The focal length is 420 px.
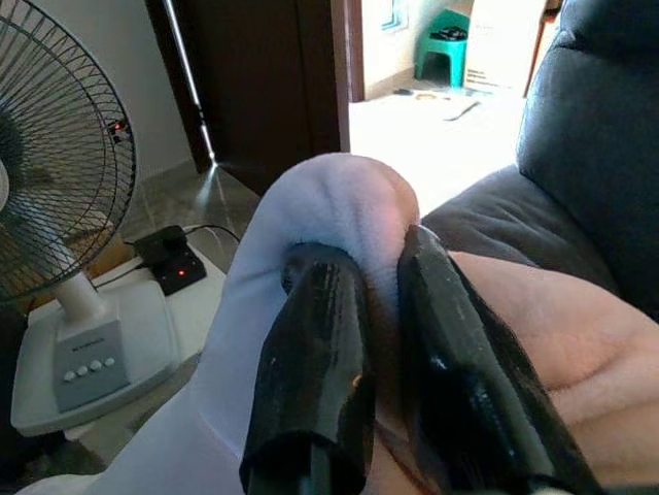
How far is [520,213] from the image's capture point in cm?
57.0

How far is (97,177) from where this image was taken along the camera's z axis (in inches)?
18.94

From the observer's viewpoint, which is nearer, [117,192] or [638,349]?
[638,349]

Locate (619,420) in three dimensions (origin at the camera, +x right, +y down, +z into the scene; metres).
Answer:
(0.058, 0.036, 0.082)

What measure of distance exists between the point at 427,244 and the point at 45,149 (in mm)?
474

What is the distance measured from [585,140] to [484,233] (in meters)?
0.177

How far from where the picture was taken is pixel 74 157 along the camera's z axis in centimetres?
45.3

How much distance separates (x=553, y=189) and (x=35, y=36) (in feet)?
2.081

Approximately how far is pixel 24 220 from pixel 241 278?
1.411 feet

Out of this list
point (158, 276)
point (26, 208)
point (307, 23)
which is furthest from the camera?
point (307, 23)

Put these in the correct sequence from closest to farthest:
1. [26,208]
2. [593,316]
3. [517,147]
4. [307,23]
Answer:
[593,316]
[26,208]
[517,147]
[307,23]

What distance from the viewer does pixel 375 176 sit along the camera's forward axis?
9.0 centimetres

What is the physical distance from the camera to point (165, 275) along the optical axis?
0.815 m

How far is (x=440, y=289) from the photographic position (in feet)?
0.223

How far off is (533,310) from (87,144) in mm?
496

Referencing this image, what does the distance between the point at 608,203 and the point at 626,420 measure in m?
0.539

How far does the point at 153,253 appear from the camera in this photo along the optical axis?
2.764 ft

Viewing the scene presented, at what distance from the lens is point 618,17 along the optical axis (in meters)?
0.501

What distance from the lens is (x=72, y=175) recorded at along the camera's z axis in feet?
1.499

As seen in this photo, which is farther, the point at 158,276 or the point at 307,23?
the point at 307,23

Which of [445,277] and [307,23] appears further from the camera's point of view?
[307,23]

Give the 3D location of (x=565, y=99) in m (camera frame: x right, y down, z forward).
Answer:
(0.317, -0.185, 0.557)

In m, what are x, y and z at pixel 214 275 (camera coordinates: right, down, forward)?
(-0.232, 0.077, 0.845)
